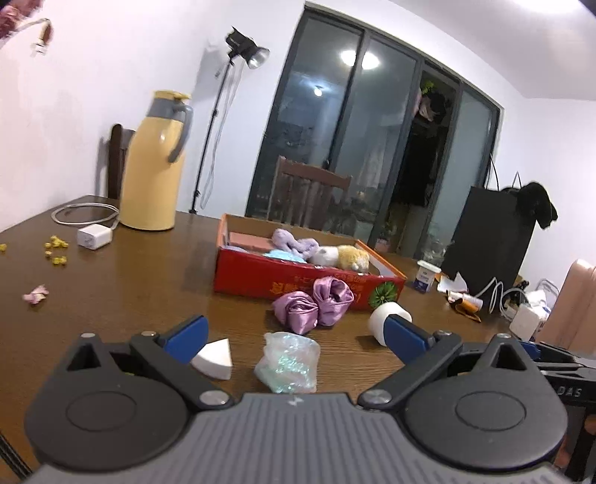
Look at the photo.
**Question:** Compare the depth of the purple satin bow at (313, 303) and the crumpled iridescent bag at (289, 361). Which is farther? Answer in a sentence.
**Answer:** Given the purple satin bow at (313, 303) and the crumpled iridescent bag at (289, 361), the farther one from the lens is the purple satin bow.

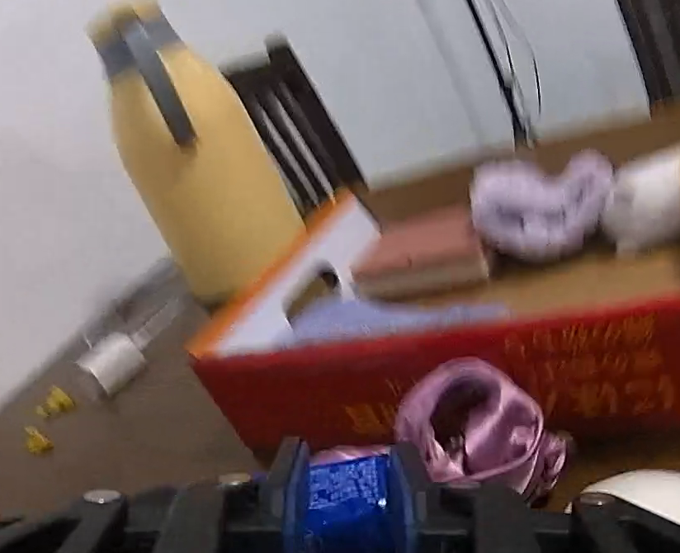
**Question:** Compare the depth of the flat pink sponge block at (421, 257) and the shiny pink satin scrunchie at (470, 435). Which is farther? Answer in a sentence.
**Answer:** Given the flat pink sponge block at (421, 257) and the shiny pink satin scrunchie at (470, 435), the farther one from the lens is the flat pink sponge block.

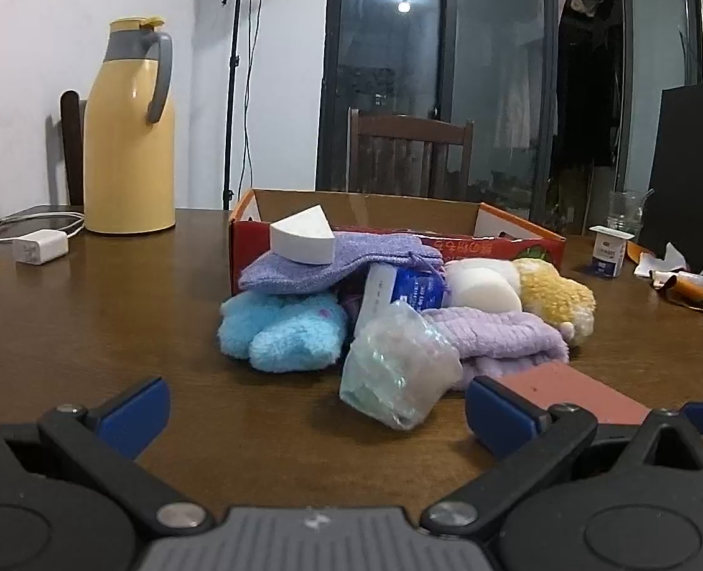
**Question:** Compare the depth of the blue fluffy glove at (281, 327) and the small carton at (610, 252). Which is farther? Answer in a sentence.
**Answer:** Given the blue fluffy glove at (281, 327) and the small carton at (610, 252), the farther one from the lens is the small carton.

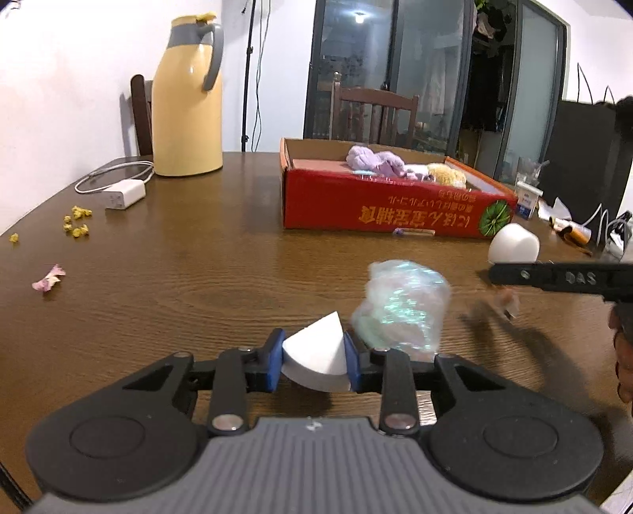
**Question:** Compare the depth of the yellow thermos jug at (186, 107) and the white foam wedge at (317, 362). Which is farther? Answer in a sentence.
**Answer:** Given the yellow thermos jug at (186, 107) and the white foam wedge at (317, 362), the farther one from the lens is the yellow thermos jug.

